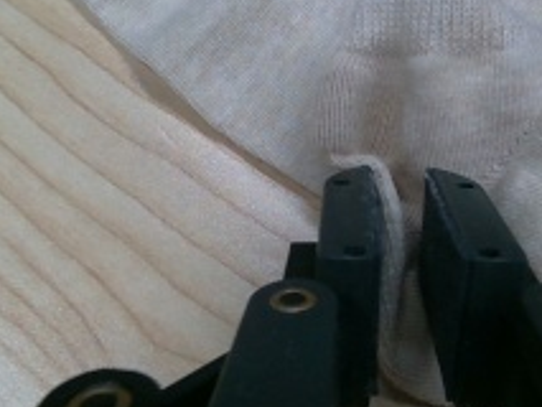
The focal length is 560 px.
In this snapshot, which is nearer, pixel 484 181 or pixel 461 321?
pixel 461 321

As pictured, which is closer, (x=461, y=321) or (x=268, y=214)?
(x=461, y=321)

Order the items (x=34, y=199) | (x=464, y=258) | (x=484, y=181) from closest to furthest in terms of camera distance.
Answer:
1. (x=464, y=258)
2. (x=484, y=181)
3. (x=34, y=199)

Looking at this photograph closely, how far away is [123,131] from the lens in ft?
0.406

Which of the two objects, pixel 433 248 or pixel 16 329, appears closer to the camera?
pixel 433 248

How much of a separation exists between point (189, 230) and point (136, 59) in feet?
0.144

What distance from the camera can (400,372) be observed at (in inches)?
3.44

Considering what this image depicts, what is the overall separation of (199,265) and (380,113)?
0.046m

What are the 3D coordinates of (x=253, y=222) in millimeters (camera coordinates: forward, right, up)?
(114, -3, -4)

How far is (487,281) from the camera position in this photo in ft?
0.233

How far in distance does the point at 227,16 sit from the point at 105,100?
0.034 meters

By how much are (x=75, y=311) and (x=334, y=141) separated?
0.057 m

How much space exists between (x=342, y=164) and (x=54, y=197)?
5.9 centimetres

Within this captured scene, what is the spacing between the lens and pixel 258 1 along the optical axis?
114mm

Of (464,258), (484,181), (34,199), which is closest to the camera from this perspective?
(464,258)

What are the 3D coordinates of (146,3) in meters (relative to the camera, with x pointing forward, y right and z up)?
(0.132, -0.028, 0.046)

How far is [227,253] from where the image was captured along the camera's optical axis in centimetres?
11.2

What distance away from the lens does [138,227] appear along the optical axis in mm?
115

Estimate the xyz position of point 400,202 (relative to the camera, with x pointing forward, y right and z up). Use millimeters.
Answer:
(97, 23, 0)

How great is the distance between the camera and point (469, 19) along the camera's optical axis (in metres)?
0.095

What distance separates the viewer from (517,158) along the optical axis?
3.78 inches

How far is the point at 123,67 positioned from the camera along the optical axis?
0.428 ft

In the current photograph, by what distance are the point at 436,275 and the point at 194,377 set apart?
0.126 ft
